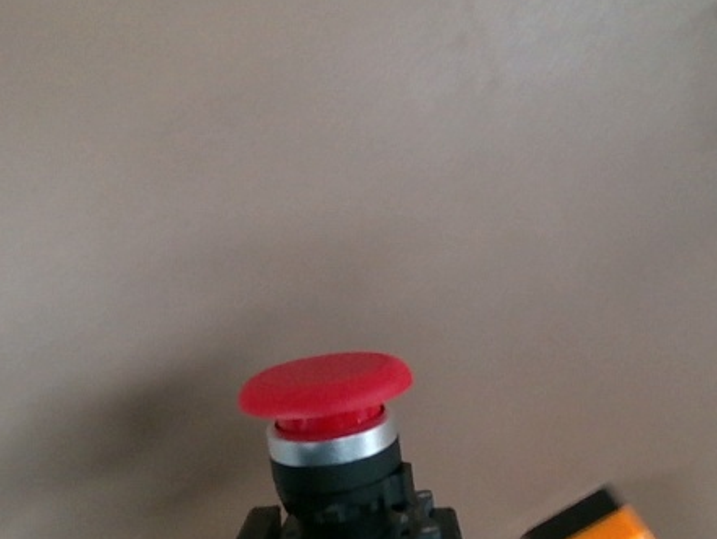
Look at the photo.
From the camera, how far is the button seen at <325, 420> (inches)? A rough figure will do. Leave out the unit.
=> 5
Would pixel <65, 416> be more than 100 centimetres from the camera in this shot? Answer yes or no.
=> no
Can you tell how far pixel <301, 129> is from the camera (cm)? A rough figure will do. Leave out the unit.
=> 39
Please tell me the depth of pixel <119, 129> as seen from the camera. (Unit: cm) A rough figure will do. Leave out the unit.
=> 39
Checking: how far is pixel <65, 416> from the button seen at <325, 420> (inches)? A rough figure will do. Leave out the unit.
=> 14
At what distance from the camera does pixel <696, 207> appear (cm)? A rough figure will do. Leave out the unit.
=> 40
